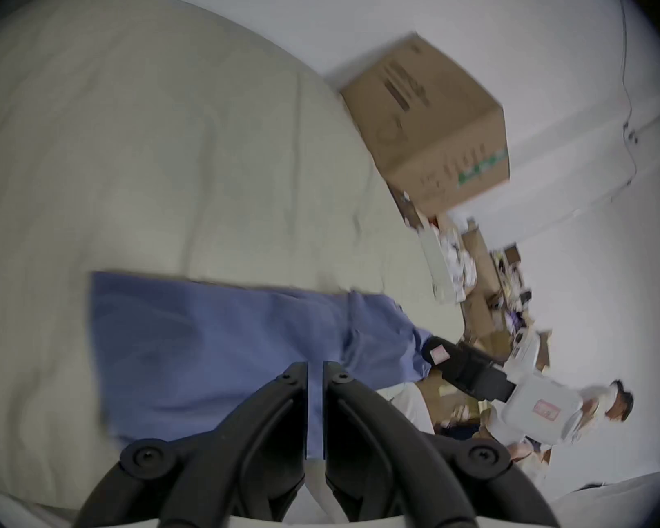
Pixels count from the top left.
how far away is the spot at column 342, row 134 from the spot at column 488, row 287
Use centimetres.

distance from the spot at column 488, row 287 to the spot at column 342, row 134 is roughly 148.3 cm

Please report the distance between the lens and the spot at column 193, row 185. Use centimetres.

Seen from the camera, the spot at column 193, row 185 lies at a depth of 21.3 cm.

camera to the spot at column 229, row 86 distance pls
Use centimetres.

Looking through the camera, the spot at column 229, row 86 is about 32.1 cm away.

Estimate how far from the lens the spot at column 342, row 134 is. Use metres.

The camera is separated from the spot at column 342, row 134 by 0.641 m.

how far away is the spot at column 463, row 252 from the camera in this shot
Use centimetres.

The spot at column 463, row 252 sits 131.4 cm from the camera.

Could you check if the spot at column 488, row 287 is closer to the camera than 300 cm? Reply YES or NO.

YES

